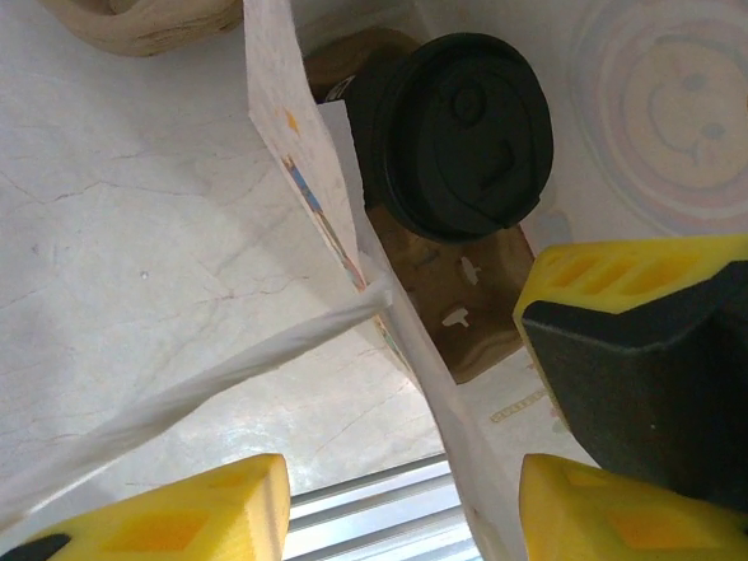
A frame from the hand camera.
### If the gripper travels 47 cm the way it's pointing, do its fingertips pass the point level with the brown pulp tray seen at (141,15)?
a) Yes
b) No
a)

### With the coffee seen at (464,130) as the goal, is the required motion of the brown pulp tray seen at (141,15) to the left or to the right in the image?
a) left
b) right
b)

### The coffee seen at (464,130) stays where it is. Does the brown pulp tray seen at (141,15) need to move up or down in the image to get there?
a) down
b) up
a)

